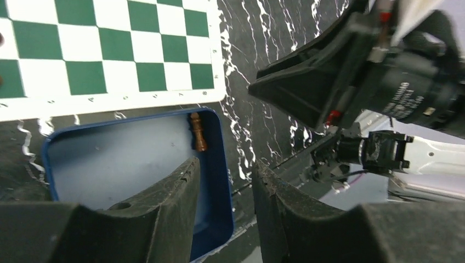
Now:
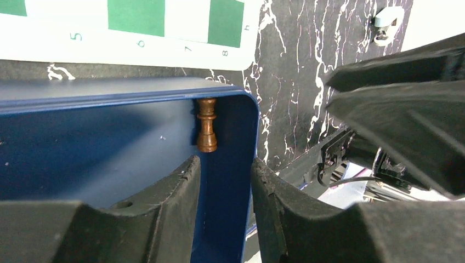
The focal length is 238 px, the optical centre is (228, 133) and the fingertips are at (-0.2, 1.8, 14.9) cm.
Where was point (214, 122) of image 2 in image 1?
[202, 133]
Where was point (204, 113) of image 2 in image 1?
[195, 127]
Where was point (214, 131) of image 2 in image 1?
[204, 138]
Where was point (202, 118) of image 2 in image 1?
[194, 131]
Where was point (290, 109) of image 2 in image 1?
[266, 122]
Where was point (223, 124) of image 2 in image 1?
[207, 132]
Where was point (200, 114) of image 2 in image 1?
[193, 128]
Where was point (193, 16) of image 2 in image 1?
[181, 77]
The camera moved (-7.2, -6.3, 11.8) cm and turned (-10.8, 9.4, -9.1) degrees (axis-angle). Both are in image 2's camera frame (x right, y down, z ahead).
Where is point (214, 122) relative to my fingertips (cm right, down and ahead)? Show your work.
In image 1: (202, 133)
Lens distortion: small
Corrected for the turn = (202, 133) rotated by (10.8, -9.4, 9.1) degrees = (165, 79)
Disparity in x = 165 - 214 = -49 px
Pixels from centre = 165 - 228 = -63 px
Depth = (focal length · move right - pixels from centre · move ahead) / disparity = (238 · (-7.2) - (-63) · 11.8) / (-49) = (-1713.6 - (-743.4)) / (-49) = -970.2 / (-49) = 19.8 cm
Right of the camera = (x - centre x) · depth / focal length = (214 - 228) · 19.8 / 238 = -1.2 cm
Down from the camera = (y - centre y) · depth / focal length = (122 - 133) · 19.8 / 238 = -0.9 cm
Offset = (right, down, depth) - fingertips = (-1.2, -0.9, 19.8) - (-0.2, 1.8, 14.9) = (-1.0, -2.7, 4.9) cm
Between the fingers? no
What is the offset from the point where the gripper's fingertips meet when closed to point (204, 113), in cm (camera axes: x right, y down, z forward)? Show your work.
In image 1: (195, 127)
Lens distortion: small
Corrected for the turn = (195, 127) rotated by (10.8, -9.4, 9.1) degrees = (158, 72)
Disparity in x = 158 - 204 = -46 px
Pixels from centre = 158 - 228 = -70 px
Depth = (focal length · move right - pixels from centre · move ahead) / disparity = (238 · (-7.2) - (-70) · 11.8) / (-46) = (-1713.6 - (-826)) / (-46) = -887.6 / (-46) = 19.3 cm
Right of the camera = (x - centre x) · depth / focal length = (204 - 228) · 19.3 / 238 = -1.9 cm
Down from the camera = (y - centre y) · depth / focal length = (113 - 133) · 19.3 / 238 = -1.6 cm
Offset = (right, down, depth) - fingertips = (-1.9, -1.6, 19.3) - (-0.2, 1.8, 14.9) = (-1.7, -3.4, 4.4) cm
Between the fingers? no
